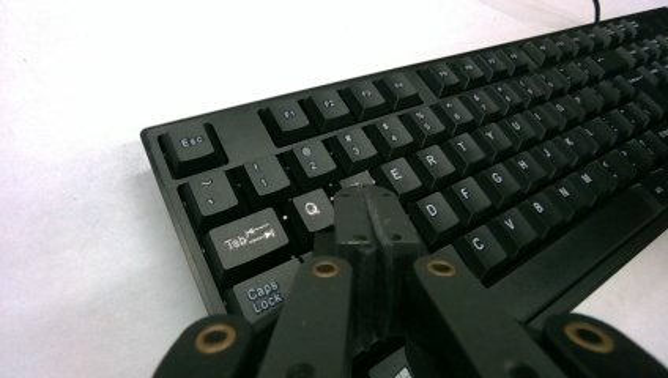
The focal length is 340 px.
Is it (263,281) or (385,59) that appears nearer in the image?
(263,281)

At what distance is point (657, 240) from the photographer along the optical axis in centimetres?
17.7

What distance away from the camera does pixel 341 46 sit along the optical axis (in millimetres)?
201

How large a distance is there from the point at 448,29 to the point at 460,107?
10.9cm

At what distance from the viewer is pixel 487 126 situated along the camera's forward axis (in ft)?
0.520

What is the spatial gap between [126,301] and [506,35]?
0.930 ft

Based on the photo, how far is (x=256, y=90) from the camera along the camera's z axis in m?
0.168

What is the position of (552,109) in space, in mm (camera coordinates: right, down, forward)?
(115, -42, 180)

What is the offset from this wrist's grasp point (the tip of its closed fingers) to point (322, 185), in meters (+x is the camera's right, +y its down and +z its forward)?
(-0.014, -0.009, 0.014)

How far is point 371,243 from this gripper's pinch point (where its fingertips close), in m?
0.038

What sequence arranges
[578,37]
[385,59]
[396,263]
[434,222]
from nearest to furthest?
[396,263] → [434,222] → [385,59] → [578,37]

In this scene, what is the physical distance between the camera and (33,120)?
13.4cm

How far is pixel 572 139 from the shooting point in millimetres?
169

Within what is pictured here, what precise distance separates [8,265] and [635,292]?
9.74 inches

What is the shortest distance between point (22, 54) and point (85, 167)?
0.069 metres

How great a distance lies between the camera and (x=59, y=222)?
0.383 feet

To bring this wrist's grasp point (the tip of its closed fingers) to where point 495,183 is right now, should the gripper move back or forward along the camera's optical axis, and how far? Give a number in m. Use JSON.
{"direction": "forward", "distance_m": 0.028}

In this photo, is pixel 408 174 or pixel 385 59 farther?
pixel 385 59

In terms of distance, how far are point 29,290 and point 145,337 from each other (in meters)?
0.039

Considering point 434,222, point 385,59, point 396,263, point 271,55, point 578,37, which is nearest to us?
point 396,263

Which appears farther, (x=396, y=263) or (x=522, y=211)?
(x=522, y=211)

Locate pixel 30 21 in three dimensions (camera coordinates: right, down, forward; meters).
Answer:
(-0.142, -0.079, 0.159)

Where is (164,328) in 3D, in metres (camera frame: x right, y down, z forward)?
(-0.054, 0.044, 0.108)

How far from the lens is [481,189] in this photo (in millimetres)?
143

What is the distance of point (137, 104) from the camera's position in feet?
0.489

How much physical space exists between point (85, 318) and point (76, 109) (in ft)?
0.287

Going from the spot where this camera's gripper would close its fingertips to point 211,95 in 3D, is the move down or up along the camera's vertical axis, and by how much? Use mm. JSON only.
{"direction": "up", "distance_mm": 52}
